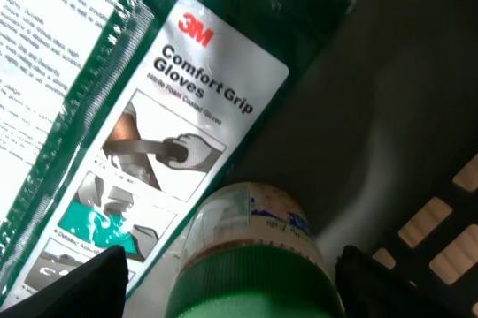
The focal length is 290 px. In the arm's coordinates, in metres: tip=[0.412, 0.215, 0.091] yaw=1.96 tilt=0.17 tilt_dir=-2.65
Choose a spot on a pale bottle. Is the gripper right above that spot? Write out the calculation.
Pale bottle: pixel (251, 216)
Going straight down, the gripper lands at: (231, 195)
Offset right in the image: about 0.008 m
Offset up in the image: about 0.011 m (measured parallel to the ground, though from here the point appears below the landing spot)
Image right, in the arm's axes = (cos(yaw), sin(yaw)) = (cos(1.96), sin(1.96)) = (-0.379, 0.925)
Image up, in the arm's axes = (-sin(yaw), cos(yaw)) = (-0.925, -0.379)
Move = offset right * image right + offset up * image up = 0.008 * (-0.379, 0.925) + 0.011 * (-0.925, -0.379) = (-0.013, 0.003) m
Goal = tip + move = (0.412, 0.215) + (-0.013, 0.003) = (0.399, 0.218) m
Distance to move = sqrt((-0.013)^2 + 0.003^2) = 0.013 m
Lined up (within 0.02 m)? 0.013 < 0.02, so yes
